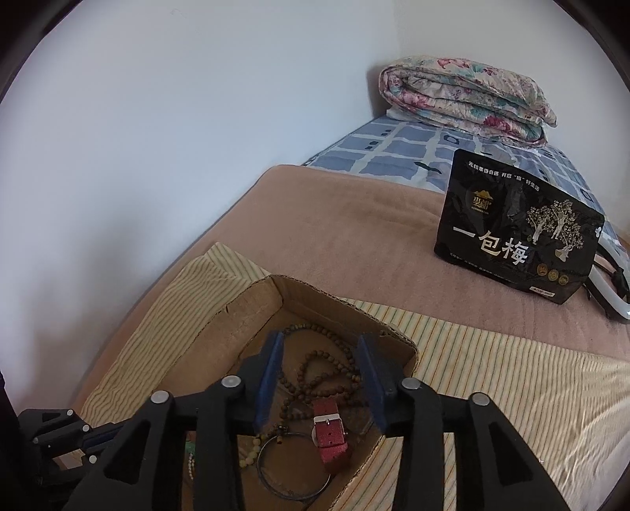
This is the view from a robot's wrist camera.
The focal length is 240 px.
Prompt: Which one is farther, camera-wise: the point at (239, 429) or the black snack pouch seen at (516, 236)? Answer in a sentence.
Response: Between the point at (239, 429) and the black snack pouch seen at (516, 236), the greater distance from the camera belongs to the black snack pouch seen at (516, 236).

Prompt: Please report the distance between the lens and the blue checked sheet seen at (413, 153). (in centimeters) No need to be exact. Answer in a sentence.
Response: The distance from the camera to the blue checked sheet seen at (413, 153) is 57 cm.

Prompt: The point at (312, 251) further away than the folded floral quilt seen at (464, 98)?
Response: no

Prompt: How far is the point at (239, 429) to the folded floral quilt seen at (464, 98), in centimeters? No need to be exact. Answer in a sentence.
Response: Between the point at (239, 429) and the folded floral quilt seen at (464, 98), the distance is 107 cm.

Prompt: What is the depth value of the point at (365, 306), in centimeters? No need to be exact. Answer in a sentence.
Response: Looking through the camera, the point at (365, 306) is about 27 cm away.

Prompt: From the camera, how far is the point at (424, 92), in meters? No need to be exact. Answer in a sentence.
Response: The point at (424, 92) lies at roughly 0.67 m from the camera.

